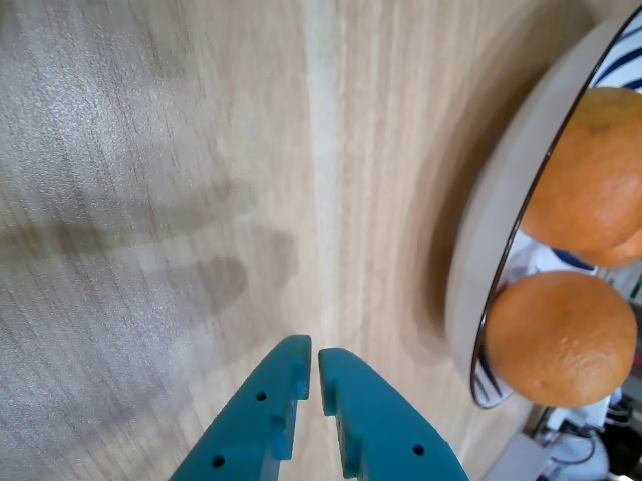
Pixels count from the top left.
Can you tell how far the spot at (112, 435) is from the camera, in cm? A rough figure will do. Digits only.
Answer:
12
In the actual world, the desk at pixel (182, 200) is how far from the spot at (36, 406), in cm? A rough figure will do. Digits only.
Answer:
7
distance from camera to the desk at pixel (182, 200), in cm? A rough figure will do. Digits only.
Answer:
10
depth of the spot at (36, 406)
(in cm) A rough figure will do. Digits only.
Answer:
10
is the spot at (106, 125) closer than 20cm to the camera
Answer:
Yes.
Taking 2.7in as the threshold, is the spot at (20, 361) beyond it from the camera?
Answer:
Yes.
